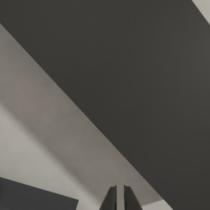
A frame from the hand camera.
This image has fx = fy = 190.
end effector lateral offset to the box at 156,91 ... 1 in to the right
vertical error from the gripper's centerline to the box at 156,91, wrist view ... 2 in up
